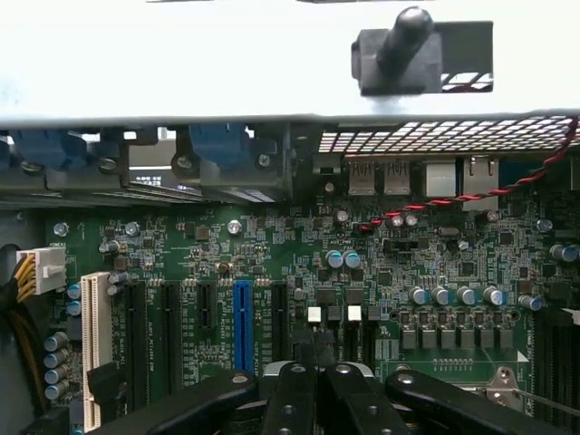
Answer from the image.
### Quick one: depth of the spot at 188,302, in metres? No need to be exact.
0.20 metres

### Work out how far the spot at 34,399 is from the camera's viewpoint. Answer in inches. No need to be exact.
8 inches

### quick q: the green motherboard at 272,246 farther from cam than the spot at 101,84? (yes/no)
yes

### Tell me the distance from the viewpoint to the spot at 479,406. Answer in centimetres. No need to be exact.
8 centimetres

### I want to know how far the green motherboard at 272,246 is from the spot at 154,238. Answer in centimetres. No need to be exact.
7 centimetres

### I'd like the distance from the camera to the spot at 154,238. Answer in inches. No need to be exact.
8 inches

